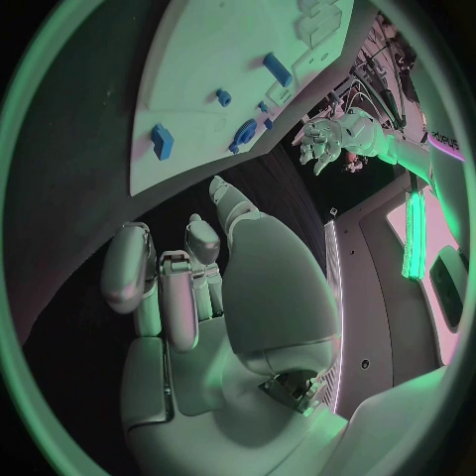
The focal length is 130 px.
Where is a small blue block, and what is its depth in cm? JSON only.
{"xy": [162, 141], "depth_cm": 10.2}
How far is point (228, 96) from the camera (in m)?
0.109
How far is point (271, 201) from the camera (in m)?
1.247
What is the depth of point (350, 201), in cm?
229.8
